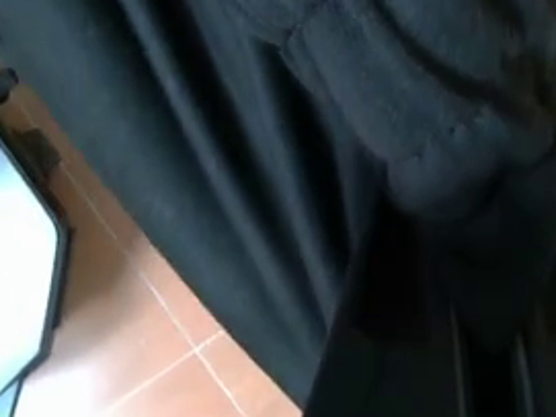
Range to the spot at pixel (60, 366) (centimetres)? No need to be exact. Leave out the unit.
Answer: 115
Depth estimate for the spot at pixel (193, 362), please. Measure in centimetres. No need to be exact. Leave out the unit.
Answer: 117
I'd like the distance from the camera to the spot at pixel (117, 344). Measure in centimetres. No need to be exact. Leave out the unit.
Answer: 116
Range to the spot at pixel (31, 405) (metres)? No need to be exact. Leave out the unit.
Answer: 1.16
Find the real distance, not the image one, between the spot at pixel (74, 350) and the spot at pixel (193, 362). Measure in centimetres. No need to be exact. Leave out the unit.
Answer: 19
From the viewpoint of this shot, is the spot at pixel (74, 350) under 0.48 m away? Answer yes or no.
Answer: No.
